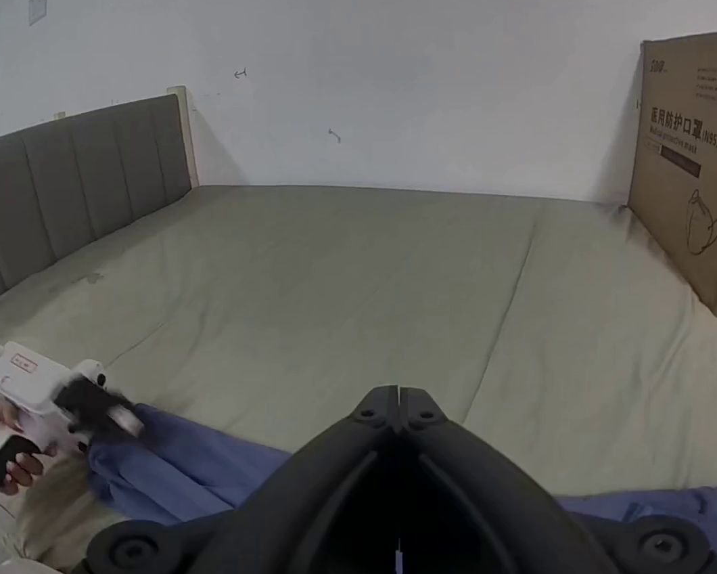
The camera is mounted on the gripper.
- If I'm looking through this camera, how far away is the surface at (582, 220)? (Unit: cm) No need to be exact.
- 86 cm.
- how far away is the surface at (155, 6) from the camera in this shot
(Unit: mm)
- 1062 mm.
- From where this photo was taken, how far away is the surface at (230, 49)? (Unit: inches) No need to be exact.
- 43 in.
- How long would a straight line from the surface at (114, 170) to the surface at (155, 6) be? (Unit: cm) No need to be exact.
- 70 cm.
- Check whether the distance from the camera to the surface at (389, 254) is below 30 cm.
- No.
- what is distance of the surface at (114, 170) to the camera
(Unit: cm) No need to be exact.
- 98 cm.
